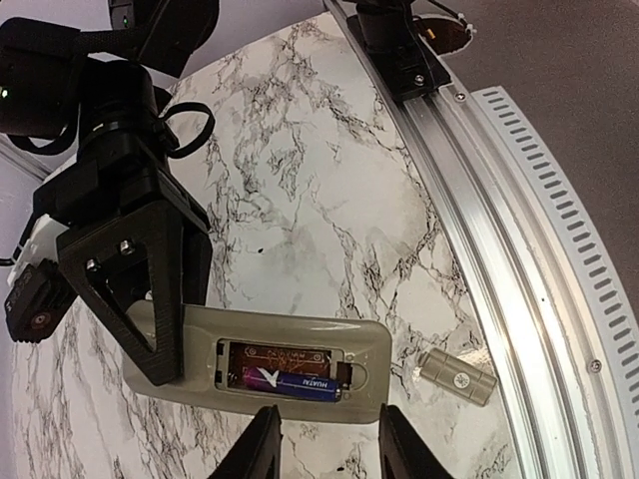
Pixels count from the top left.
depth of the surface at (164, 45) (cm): 14.9
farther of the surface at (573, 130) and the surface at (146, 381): surface at (573, 130)
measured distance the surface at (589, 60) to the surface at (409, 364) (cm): 40.0
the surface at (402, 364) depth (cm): 23.4
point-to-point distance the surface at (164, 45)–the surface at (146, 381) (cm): 17.6
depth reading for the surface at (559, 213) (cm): 23.4
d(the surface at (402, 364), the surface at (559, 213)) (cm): 18.0
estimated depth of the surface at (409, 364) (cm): 23.3
